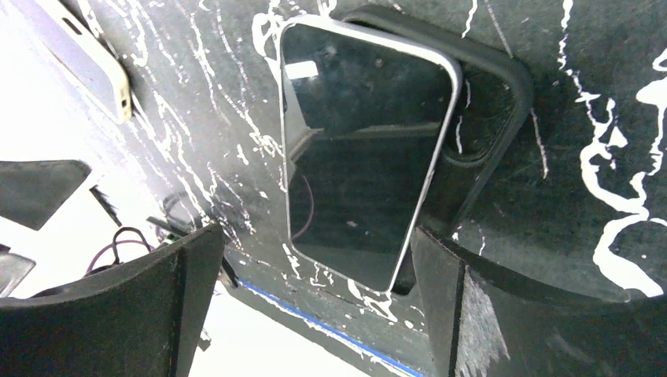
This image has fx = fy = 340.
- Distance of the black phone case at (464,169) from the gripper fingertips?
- 6.7 cm
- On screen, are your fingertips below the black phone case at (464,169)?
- yes
